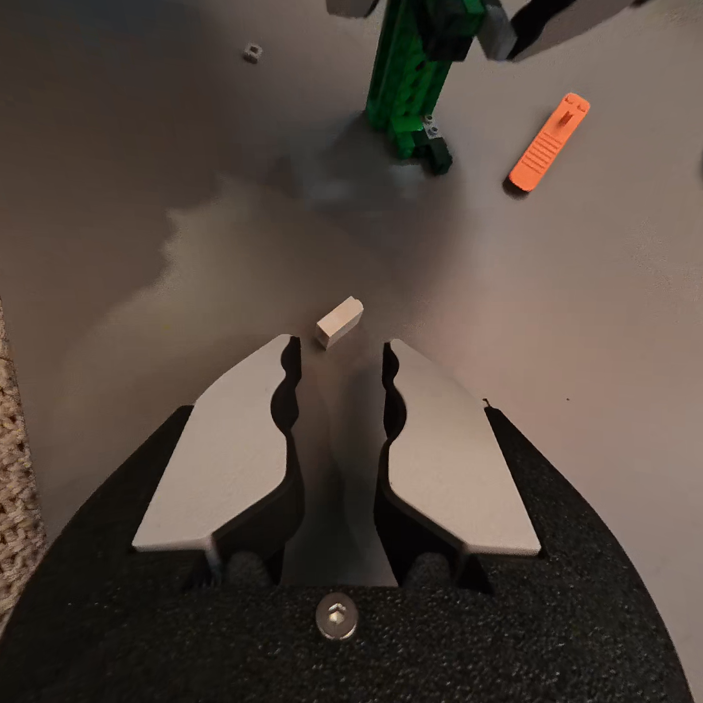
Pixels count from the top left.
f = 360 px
How far away does the plain grey tabletop @ (560, 312) sit from the point where this was shot? Answer in a sentence.
It's roughly 18.2 centimeters from the lens.
what depth is the spot at pixel (602, 251) at
Tell me briefly.
About 19.8 centimeters from the camera.
Who's closer to the camera, the spot at pixel (586, 184) or the small beige brick @ (339, 328)? Answer in a sentence.
That would be the small beige brick @ (339, 328).
How far into the scene is the spot at pixel (535, 364), counting from the camera? Tell me briefly.
Roughly 17.1 centimeters from the viewpoint.
how far away is the spot at pixel (409, 261) from the camera in this shot
Tell me briefly.
Approximately 17.9 centimeters.
From the camera, how far is the spot at pixel (125, 338)? Tell me briefly.
Somewhere near 14.6 centimeters.
Measure the plain grey tabletop @ (560, 312) to the spot at pixel (312, 494), straight line. Tell me briefly.
Roughly 14.9 centimeters.
